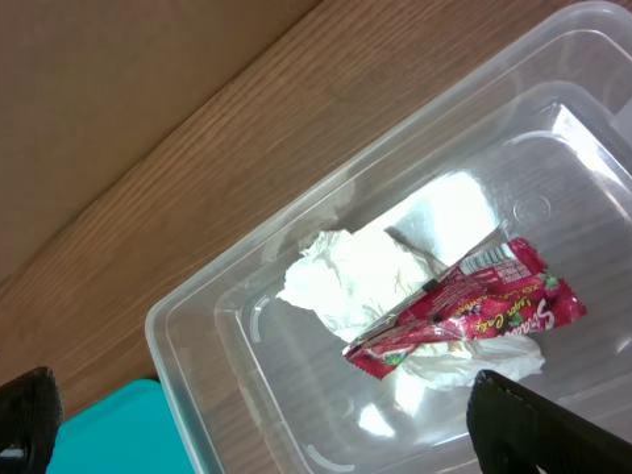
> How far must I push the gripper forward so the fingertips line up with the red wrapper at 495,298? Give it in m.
0.139m.
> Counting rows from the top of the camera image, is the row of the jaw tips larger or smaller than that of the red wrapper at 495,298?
Larger.
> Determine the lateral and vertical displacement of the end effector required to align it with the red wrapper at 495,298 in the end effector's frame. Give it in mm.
Right by 135mm, down by 65mm.
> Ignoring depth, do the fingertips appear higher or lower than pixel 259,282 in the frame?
Lower.
